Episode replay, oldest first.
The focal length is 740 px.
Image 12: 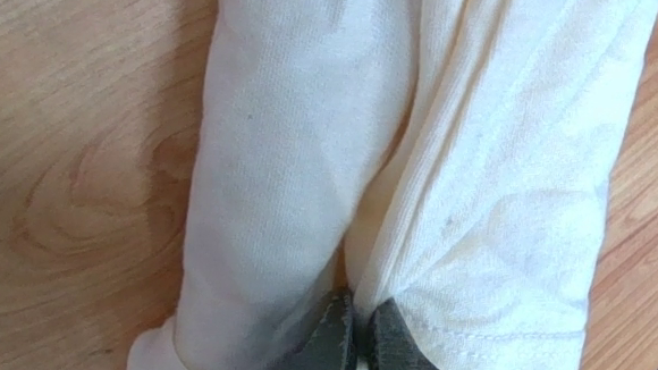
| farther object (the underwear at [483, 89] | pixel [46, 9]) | The underwear at [483, 89] |
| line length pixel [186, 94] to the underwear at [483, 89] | 0.055 metres |
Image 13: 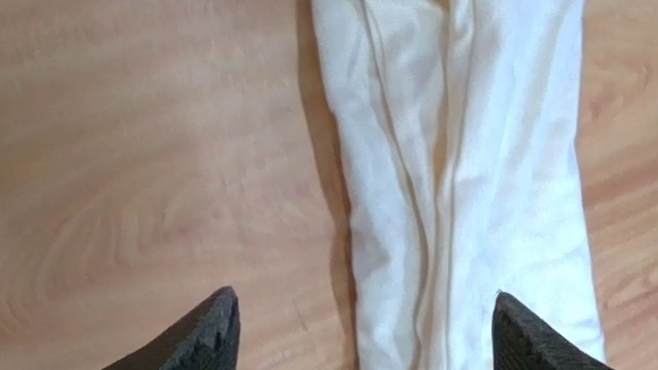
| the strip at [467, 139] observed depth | 0.225 metres |
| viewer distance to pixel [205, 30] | 0.208 metres |
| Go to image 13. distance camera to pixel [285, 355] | 0.242 metres |
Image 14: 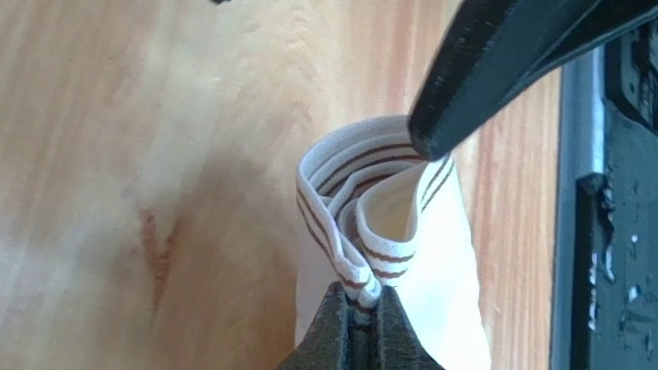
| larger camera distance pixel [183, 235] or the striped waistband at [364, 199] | Pixel [183, 235] |
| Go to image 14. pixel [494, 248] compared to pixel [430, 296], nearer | Pixel [430, 296] |
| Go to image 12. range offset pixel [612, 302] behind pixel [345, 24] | 0.095 metres |
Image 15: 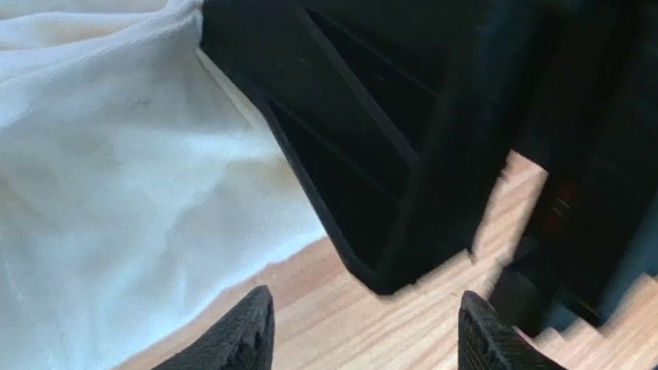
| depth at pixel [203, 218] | 0.181 metres |
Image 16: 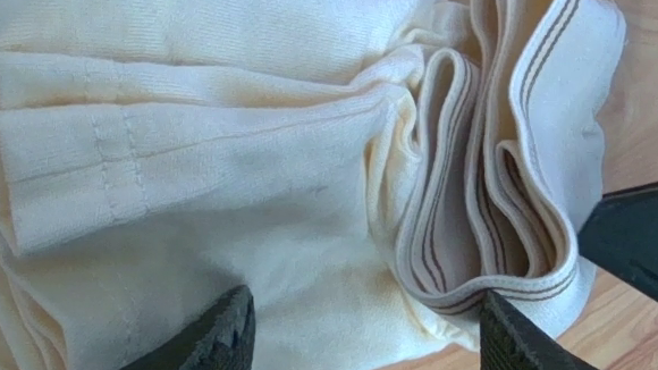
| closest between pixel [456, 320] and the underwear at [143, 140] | The underwear at [143, 140] |
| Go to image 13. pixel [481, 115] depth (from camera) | 0.225 metres |
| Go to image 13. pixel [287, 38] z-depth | 0.218 metres |
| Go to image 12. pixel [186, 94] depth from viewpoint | 0.130 metres |
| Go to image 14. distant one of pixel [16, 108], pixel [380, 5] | Pixel [380, 5] |
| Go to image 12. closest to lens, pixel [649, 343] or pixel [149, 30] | Pixel [149, 30] |
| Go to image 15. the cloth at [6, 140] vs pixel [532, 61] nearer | Pixel [532, 61] |
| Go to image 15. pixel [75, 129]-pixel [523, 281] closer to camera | Pixel [523, 281] |
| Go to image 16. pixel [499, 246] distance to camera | 0.147 metres |
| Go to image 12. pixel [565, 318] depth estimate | 0.165 metres |
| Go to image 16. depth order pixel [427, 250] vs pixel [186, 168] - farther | Pixel [427, 250] |
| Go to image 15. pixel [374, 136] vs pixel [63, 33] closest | Pixel [374, 136] |
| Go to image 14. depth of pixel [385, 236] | 0.151 metres |
